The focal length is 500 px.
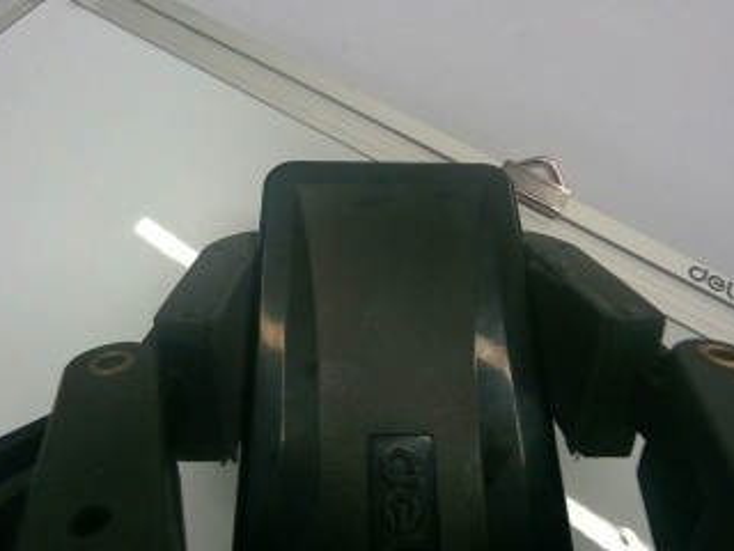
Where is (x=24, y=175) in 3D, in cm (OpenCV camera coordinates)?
(-8.9, -2.6, 12.6)

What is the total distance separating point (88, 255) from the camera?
118 millimetres

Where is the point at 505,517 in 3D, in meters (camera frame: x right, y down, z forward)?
(0.019, 0.034, 0.070)

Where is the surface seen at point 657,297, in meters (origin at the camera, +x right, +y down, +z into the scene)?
(0.068, 0.005, 0.119)

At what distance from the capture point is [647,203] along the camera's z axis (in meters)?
0.143

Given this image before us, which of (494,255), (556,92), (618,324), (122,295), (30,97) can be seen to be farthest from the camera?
(556,92)

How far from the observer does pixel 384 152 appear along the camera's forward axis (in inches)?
5.19

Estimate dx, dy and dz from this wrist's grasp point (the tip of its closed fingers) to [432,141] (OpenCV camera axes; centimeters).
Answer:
(1.2, -4.2, 2.0)

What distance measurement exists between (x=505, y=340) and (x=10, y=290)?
111 mm

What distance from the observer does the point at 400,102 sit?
152 mm

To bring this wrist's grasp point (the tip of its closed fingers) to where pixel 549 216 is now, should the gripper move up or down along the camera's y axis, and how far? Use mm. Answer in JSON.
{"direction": "up", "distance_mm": 21}

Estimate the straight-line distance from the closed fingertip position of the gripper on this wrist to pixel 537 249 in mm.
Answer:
35

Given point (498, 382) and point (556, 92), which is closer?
point (498, 382)

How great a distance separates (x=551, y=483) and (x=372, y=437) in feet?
0.090

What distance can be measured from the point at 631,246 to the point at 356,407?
0.278ft

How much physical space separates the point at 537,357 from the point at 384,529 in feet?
0.124

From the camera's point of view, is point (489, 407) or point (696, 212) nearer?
point (489, 407)

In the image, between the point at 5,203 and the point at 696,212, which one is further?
the point at 696,212

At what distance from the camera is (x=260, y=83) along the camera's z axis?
140 mm

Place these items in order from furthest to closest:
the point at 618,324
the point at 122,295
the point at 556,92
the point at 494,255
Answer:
the point at 556,92 > the point at 122,295 > the point at 494,255 > the point at 618,324

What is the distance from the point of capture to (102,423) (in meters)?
0.056

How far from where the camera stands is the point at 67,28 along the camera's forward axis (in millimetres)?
148

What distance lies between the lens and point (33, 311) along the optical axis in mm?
112

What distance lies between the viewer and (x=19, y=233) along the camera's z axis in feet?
0.391

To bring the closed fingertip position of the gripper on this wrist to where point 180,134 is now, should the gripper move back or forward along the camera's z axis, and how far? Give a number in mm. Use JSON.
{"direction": "forward", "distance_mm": 21}

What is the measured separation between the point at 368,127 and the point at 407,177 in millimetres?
44

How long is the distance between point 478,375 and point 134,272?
3.30 inches
